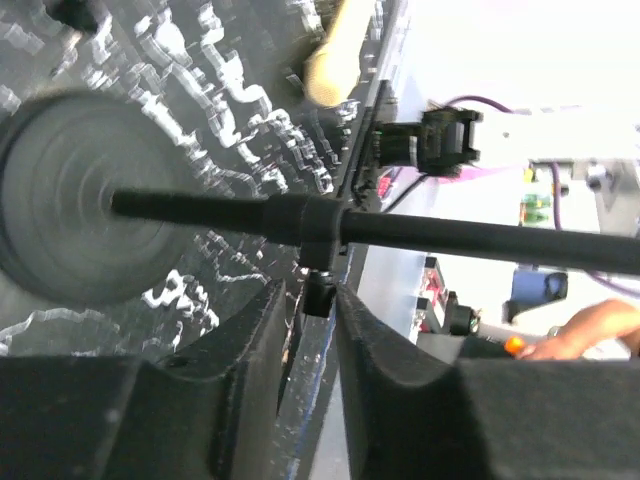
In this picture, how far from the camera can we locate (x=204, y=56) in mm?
270

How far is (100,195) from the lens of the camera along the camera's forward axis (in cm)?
21.4

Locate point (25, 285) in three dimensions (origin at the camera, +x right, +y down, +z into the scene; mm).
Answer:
(-138, 20, 186)

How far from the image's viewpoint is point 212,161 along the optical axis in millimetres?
288

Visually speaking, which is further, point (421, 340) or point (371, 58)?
point (421, 340)

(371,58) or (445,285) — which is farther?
(445,285)

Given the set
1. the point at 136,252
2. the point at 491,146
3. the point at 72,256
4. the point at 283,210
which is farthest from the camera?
the point at 491,146

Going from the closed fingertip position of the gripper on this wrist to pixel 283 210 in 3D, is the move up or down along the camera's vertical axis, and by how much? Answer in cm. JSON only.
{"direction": "up", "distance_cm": 3.0}

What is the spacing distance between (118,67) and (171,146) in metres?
0.054

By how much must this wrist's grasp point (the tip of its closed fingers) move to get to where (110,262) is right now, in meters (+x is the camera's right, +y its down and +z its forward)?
(-0.114, -0.007, 0.074)

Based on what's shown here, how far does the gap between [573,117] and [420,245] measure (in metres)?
0.393

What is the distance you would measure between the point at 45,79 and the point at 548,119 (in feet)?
1.499

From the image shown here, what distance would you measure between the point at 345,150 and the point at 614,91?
55.7 cm

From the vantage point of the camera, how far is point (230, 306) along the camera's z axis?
0.322 metres

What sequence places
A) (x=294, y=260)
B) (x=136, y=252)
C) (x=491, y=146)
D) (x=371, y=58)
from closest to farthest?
(x=136, y=252)
(x=294, y=260)
(x=491, y=146)
(x=371, y=58)

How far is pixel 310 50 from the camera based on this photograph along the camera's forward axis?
1.295ft

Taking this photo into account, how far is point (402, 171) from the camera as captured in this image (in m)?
0.698

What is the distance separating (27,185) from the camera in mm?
182

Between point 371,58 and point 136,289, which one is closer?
point 136,289

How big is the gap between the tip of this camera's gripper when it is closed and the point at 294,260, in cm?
25.7

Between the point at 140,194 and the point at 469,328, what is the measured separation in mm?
1195

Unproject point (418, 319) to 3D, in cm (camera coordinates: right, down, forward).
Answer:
(25.1, 18.1, 93.0)

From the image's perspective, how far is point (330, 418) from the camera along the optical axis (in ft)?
1.736

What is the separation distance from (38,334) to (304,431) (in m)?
0.349

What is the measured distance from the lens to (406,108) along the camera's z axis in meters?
0.700

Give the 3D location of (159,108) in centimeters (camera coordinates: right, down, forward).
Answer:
(-9.5, -8.4, 24.3)

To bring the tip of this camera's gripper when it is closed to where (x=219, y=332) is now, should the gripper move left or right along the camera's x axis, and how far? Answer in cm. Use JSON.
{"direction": "left", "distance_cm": 2.1}
